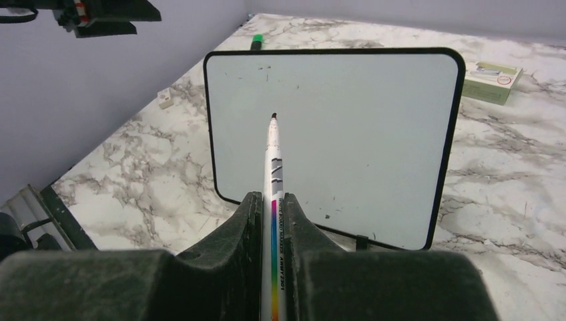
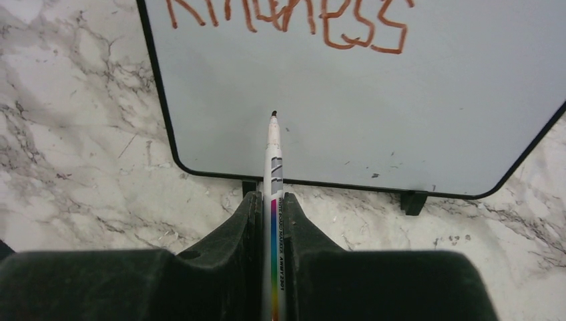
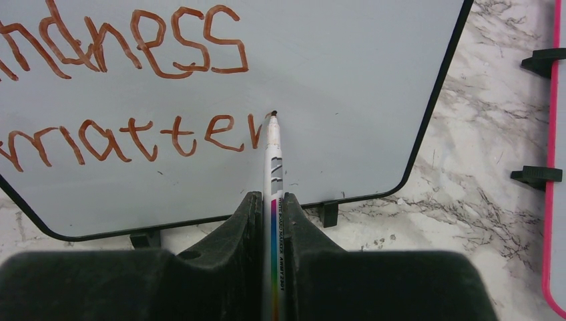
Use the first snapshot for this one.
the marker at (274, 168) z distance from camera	15 centimeters.
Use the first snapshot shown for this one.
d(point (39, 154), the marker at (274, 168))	71 centimeters.
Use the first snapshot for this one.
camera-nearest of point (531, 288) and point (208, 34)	Point (531, 288).
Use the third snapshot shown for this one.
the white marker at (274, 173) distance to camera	15 centimeters.
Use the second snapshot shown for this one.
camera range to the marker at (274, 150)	16 centimeters.
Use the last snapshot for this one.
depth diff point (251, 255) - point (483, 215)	-23 centimeters.
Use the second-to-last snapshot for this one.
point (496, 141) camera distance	23 centimeters.
